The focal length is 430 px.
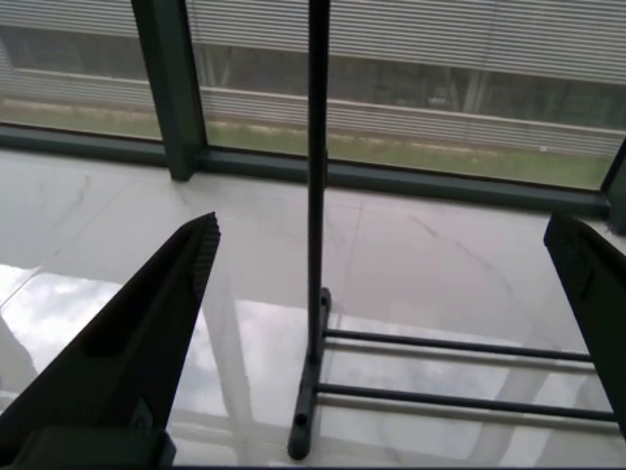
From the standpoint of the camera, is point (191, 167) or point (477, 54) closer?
point (477, 54)

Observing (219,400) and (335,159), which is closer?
(219,400)

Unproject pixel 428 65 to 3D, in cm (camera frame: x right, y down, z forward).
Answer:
(34.4, -50.6, 124.3)

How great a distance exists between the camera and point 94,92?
4.865 ft

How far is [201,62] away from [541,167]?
1.159 metres

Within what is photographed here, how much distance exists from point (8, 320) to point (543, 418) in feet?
3.799

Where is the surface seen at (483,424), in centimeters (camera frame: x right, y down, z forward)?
(33.1, 37.1, 80.2)

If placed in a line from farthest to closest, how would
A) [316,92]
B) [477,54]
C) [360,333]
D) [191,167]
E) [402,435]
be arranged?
[191,167], [477,54], [360,333], [402,435], [316,92]

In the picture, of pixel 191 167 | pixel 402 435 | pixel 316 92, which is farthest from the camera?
pixel 191 167

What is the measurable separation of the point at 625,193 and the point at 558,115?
1.034 ft

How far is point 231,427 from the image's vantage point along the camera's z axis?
0.797m

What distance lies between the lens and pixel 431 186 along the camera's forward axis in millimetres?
1372

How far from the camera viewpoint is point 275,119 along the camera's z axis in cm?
143.8

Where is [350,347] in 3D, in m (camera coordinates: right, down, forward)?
(0.083, 0.252, 0.944)

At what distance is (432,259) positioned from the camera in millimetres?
1170

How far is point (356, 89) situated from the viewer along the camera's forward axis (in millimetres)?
1326

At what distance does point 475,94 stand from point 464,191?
301 mm

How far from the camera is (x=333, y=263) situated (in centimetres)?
115.2

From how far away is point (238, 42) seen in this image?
4.328 feet

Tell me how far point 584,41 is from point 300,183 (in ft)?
3.069

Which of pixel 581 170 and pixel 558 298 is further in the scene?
pixel 581 170

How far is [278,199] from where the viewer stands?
1.380m

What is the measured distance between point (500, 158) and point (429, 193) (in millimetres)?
259
